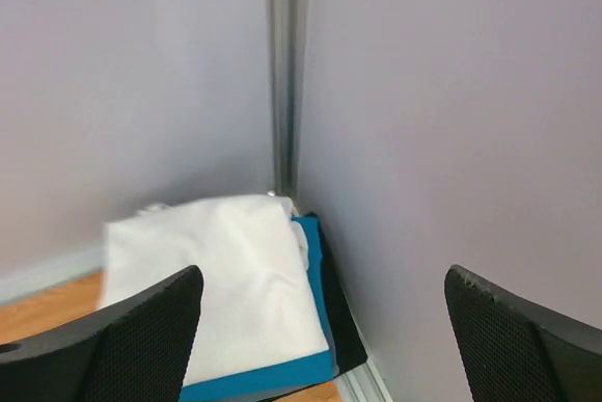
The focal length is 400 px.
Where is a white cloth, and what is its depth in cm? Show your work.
Location: (260, 321)
Endpoints: (185, 205), (225, 376)
Apparent size = √((225 - 185)² + (376 - 205)²) = 176 px
Actual size ≈ 18.8 cm
Depth = focal length × actual size / apparent size = 400 × 18.8 / 176 = 42.7 cm
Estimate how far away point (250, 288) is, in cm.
41.5
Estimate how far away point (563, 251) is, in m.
0.198
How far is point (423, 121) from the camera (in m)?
0.262
